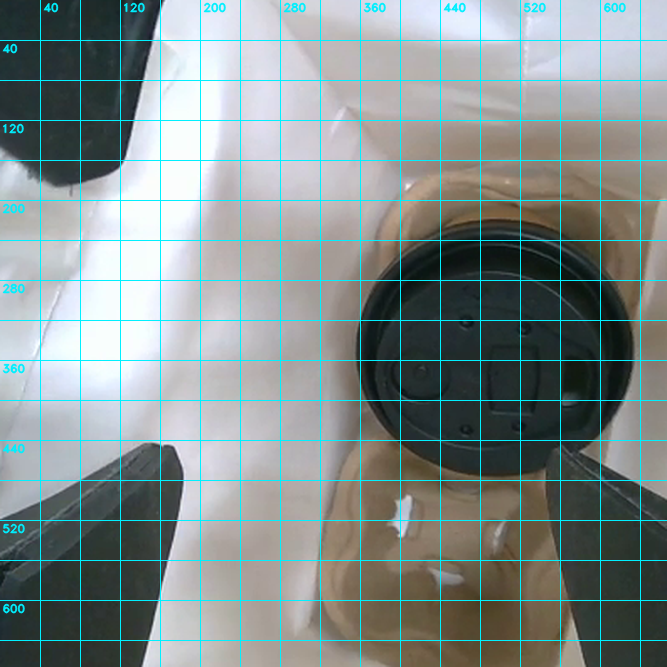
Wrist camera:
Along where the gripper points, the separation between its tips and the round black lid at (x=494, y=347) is 6.0 centimeters.
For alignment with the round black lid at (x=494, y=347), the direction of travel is right.
